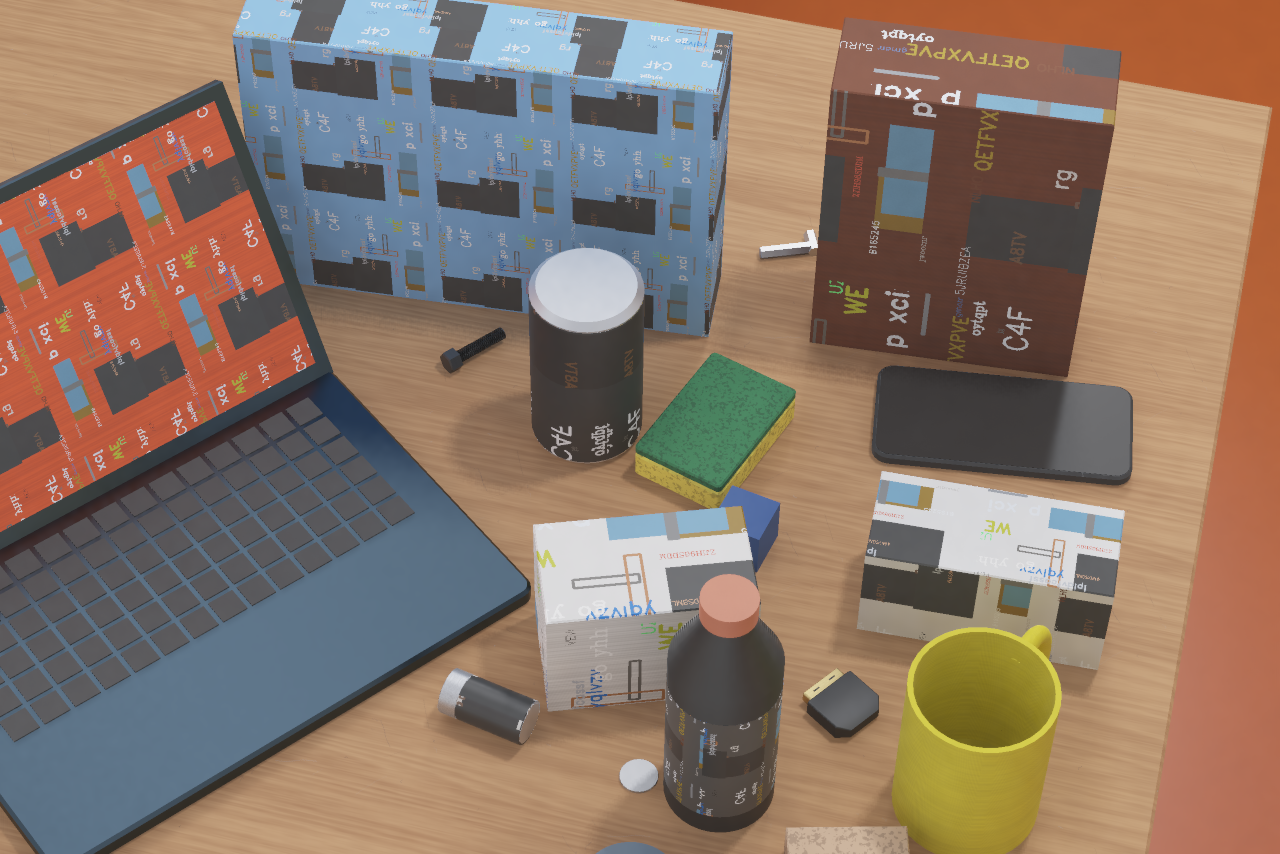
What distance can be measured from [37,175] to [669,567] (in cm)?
41.7

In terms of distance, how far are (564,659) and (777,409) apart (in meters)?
0.235

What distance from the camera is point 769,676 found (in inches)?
56.76

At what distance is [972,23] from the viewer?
310.4 centimetres

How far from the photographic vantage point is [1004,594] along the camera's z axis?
156.4cm

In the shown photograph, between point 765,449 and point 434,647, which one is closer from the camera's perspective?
point 434,647

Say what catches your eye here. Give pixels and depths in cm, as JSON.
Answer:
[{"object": "hex key", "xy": [792, 248], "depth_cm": 180.0}, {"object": "phone", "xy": [1003, 425], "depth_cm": 170.4}]

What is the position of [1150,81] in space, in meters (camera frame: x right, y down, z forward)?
(0.544, -0.368, 3.047)

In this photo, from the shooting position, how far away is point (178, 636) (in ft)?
5.214

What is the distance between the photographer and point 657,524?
5.110 feet

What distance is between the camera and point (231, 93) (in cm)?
189.8

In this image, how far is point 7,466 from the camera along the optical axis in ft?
5.317

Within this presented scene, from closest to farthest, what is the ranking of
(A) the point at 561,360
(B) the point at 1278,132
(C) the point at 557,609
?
(C) the point at 557,609
(A) the point at 561,360
(B) the point at 1278,132

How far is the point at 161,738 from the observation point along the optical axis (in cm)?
154.6

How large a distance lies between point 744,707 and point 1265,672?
121.3cm

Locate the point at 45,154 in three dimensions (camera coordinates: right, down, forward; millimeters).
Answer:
(-386, -177, 1858)

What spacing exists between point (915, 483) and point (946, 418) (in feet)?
0.396

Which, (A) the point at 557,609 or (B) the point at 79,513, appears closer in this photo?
(A) the point at 557,609
